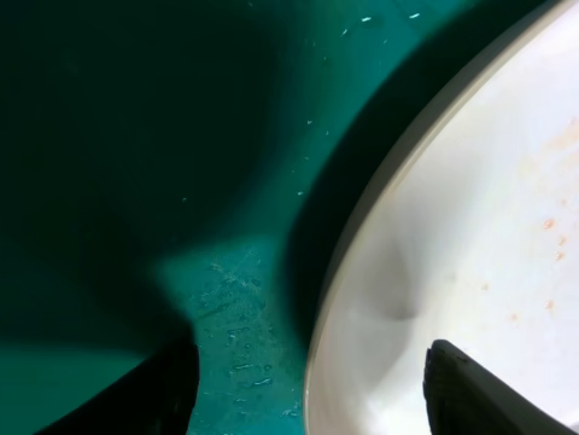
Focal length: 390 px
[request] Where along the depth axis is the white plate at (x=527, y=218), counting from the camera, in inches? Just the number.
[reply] 3.8
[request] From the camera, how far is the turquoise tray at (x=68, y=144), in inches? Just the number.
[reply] 2.8
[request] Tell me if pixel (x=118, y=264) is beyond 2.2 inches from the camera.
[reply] yes
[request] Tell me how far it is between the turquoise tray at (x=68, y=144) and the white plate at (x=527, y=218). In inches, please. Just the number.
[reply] 4.1
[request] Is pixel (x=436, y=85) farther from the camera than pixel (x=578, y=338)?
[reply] no
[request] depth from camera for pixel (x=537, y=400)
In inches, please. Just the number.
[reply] 5.2
